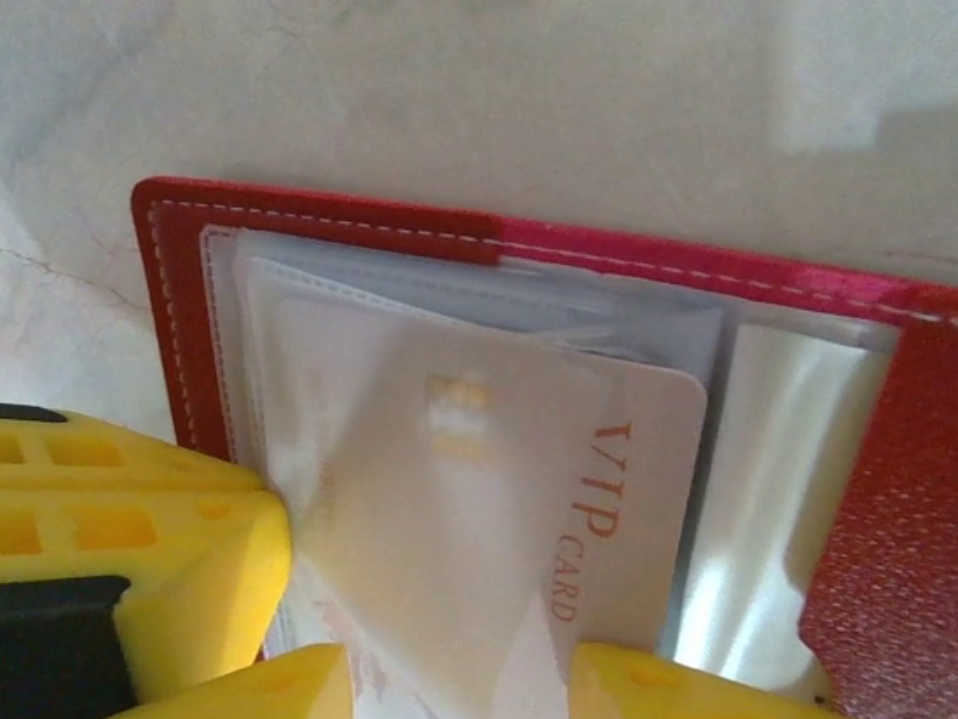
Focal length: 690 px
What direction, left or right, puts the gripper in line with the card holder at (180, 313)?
left
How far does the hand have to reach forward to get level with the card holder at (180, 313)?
39 mm
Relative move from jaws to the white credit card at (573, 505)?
right by 13 mm; up by 27 mm; forward by 1 mm
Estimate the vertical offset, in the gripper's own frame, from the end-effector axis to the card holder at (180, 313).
up by 39 mm
